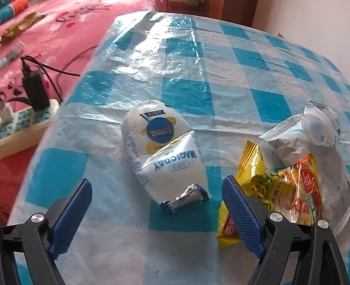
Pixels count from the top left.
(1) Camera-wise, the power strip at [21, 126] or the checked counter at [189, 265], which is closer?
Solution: checked counter
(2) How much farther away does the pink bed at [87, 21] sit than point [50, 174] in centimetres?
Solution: 41.7
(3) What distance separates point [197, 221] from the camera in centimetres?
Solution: 12.7
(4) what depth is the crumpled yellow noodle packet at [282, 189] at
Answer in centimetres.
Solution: 11.3
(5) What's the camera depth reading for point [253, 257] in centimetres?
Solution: 11.3
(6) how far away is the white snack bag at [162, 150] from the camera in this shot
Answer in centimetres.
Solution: 13.8
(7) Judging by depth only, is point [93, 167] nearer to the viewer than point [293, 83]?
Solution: Yes
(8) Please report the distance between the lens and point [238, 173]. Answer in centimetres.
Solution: 13.3
